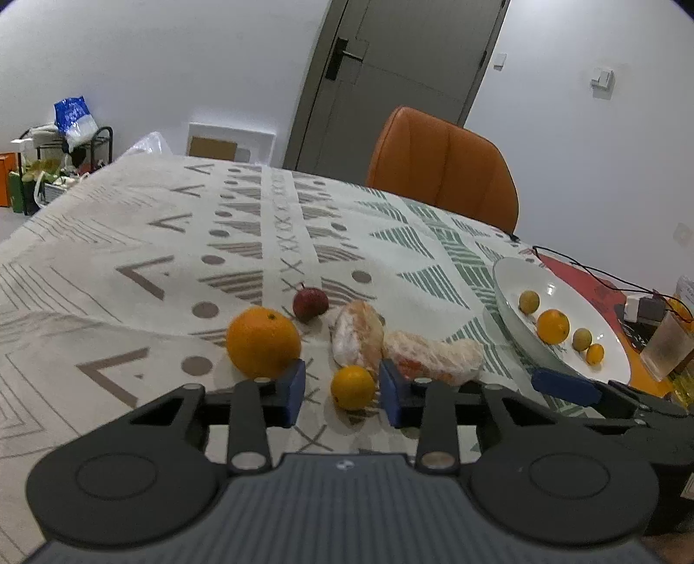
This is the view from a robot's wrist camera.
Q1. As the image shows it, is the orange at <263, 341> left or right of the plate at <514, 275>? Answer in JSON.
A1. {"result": "left"}

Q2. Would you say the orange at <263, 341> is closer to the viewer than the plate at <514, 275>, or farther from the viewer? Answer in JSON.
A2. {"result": "closer"}

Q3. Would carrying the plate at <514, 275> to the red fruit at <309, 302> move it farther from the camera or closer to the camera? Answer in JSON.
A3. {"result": "closer"}

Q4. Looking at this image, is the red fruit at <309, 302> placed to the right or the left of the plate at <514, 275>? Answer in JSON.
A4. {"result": "left"}

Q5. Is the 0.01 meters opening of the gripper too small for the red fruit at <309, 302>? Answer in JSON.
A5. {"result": true}

